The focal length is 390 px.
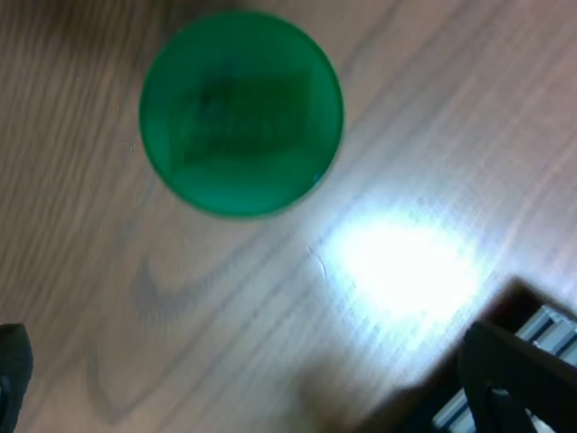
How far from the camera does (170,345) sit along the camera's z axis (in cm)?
24.5

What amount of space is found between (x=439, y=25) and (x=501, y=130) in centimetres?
6.4

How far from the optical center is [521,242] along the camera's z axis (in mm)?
237

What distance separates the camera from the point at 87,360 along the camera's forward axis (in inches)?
9.58

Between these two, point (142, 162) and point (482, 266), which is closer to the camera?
point (142, 162)

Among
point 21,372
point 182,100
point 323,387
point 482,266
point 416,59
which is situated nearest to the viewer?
point 21,372

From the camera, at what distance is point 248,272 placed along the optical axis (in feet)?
0.758

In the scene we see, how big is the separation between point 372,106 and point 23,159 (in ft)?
0.616

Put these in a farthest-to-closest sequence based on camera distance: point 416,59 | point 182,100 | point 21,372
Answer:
point 416,59 > point 182,100 > point 21,372

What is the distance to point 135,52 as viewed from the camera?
0.185 m

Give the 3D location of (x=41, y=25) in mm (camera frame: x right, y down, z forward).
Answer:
(-120, -93, 177)

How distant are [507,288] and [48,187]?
10.80 inches

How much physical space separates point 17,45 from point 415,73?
198 mm

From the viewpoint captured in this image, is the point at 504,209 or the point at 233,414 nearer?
the point at 504,209

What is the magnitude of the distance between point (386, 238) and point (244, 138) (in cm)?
13.4

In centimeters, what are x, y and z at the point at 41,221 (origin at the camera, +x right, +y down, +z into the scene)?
(-14.2, 0.3, 21.0)

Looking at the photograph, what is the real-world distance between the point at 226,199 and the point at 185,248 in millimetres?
106

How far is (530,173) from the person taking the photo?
224 millimetres

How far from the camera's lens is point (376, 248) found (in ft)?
0.761

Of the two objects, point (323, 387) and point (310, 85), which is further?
point (323, 387)

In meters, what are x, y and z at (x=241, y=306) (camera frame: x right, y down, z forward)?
(-0.030, 0.055, 0.238)

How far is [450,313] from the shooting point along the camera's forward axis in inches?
9.88

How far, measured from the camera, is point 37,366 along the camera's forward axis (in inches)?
9.54
